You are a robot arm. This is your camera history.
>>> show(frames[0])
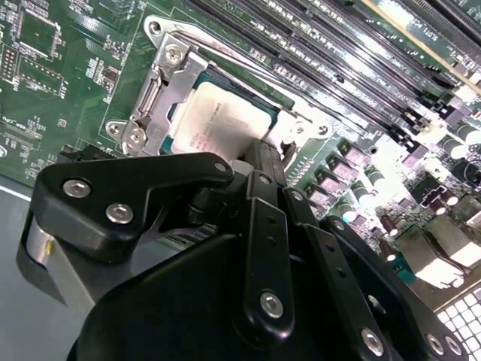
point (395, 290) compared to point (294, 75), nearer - Point (395, 290)
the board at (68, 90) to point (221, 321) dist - 5.5 in
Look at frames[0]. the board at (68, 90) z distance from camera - 5.8 in
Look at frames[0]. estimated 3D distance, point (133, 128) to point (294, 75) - 3.3 in
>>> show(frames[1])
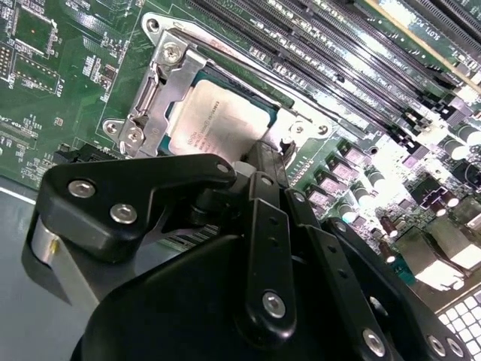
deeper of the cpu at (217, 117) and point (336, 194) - Point (336, 194)
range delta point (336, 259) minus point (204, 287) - 0.8 in
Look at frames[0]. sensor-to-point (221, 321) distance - 2.5 in
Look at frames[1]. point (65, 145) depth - 6.4 in
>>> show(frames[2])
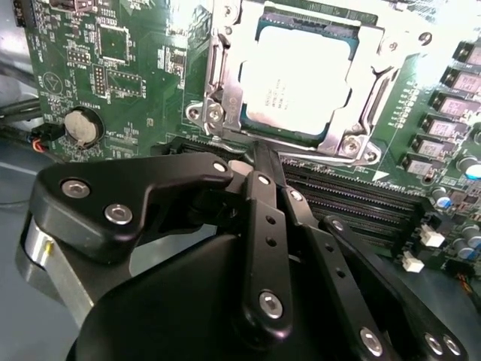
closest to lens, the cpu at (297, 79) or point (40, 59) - The cpu at (297, 79)
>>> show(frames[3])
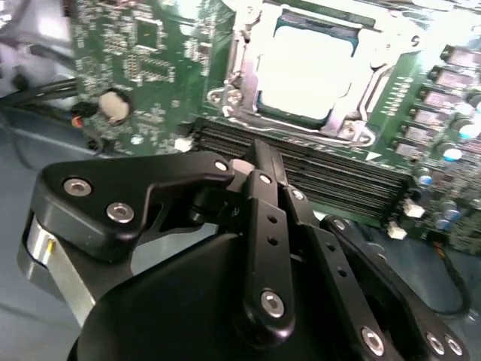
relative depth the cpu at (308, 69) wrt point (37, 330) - 1.3 in
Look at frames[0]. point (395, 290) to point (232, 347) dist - 2.5 in
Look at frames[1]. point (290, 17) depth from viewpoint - 5.0 in
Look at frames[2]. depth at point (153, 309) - 2.4 in
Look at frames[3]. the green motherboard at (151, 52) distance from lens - 7.0 in
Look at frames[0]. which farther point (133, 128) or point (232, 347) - Point (133, 128)
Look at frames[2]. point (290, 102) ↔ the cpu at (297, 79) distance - 0.4 in
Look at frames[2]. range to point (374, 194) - 6.3 in
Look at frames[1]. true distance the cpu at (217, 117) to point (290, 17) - 2.1 in
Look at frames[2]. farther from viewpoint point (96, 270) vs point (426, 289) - Point (426, 289)
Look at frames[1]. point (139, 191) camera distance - 3.3 in
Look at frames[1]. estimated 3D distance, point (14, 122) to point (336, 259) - 6.7 in
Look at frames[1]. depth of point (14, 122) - 6.1 in
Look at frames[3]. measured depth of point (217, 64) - 6.8 in
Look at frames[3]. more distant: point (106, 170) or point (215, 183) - Point (215, 183)
